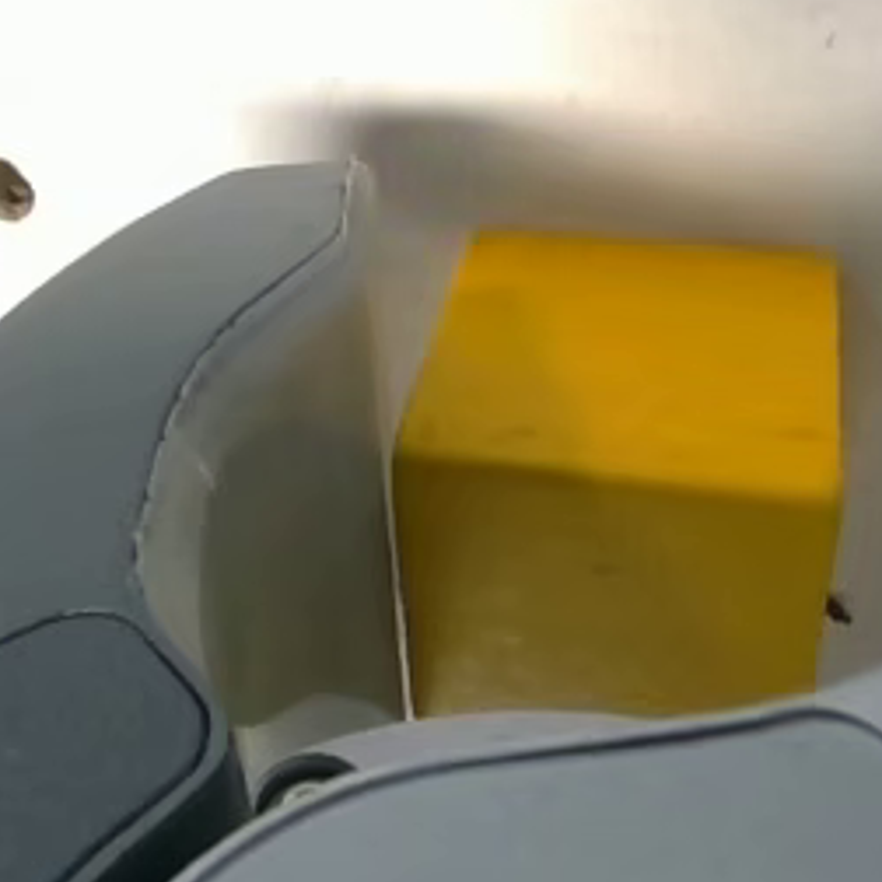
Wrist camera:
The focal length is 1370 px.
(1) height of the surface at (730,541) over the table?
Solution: About 4.3 cm
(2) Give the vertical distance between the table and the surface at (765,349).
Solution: About 2.1 cm
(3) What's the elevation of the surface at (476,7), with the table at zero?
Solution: About 0.0 cm
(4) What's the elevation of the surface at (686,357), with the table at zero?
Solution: About 2.4 cm
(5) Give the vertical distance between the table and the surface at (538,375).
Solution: About 2.9 cm
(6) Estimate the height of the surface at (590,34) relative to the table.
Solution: About 0.0 cm
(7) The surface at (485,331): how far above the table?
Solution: About 2.3 cm
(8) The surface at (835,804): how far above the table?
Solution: About 9.4 cm
